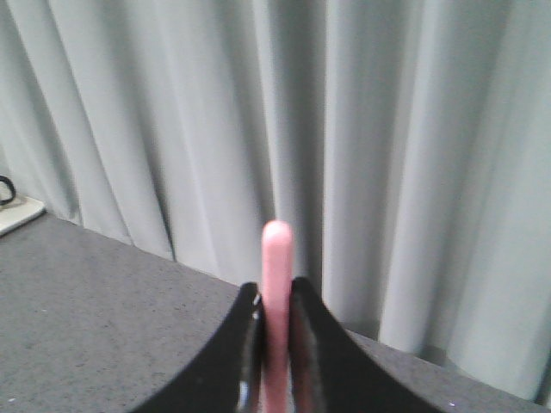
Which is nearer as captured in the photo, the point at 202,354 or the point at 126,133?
the point at 202,354

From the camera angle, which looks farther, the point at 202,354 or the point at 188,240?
the point at 188,240

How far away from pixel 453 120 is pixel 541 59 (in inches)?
3.40

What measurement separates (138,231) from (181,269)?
0.341ft

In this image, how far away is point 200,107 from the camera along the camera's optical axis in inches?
21.02

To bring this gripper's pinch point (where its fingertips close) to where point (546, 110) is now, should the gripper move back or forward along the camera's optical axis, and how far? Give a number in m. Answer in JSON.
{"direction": "forward", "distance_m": 0.259}

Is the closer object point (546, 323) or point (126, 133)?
point (546, 323)

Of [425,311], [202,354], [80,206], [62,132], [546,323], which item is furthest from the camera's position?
[80,206]

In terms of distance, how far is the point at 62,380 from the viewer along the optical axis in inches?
21.05

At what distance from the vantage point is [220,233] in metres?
0.634

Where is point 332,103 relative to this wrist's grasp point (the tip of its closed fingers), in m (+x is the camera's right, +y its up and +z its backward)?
(0.062, 0.132, -0.341)

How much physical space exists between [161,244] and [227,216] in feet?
0.610

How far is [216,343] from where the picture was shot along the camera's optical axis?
8.1 centimetres

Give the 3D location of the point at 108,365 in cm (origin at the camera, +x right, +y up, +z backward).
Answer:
(-21.3, -21.8, -55.3)

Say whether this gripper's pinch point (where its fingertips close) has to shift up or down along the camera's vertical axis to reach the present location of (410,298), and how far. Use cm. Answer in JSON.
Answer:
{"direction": "down", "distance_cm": 9.4}

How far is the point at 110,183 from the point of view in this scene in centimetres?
70.1

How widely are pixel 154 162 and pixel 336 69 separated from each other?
353 mm

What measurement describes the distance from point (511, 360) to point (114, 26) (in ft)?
2.096

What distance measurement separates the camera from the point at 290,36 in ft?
1.499

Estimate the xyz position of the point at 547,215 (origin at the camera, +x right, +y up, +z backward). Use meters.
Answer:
(0.259, -0.018, -0.402)

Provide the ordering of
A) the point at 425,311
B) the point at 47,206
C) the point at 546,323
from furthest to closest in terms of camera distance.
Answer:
the point at 47,206 > the point at 425,311 > the point at 546,323

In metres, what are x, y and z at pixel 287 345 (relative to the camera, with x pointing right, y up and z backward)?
(0.003, -0.031, -0.087)

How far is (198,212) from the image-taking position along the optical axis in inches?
25.98

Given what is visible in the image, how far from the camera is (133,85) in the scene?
0.609 meters

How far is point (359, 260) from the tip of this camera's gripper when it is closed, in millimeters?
471

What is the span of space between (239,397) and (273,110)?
17.52 inches

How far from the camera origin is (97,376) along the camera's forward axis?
539mm
